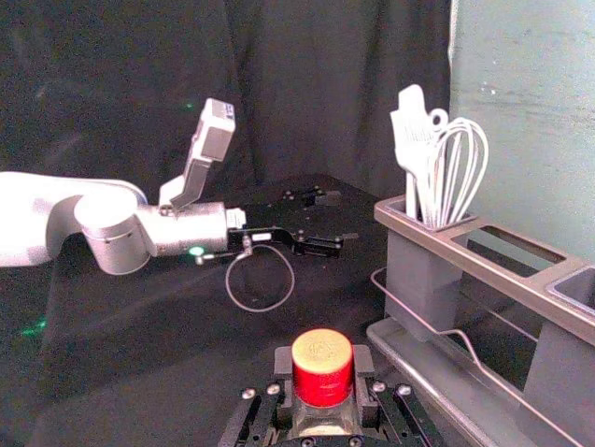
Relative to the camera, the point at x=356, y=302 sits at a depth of 46.3 centimetres.
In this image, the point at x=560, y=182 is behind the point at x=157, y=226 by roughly 32.4 centimetres.
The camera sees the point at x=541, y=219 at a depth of 77.1 centimetres.
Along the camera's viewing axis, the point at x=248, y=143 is 82.2 centimetres out.
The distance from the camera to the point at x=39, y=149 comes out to 70.2 centimetres.
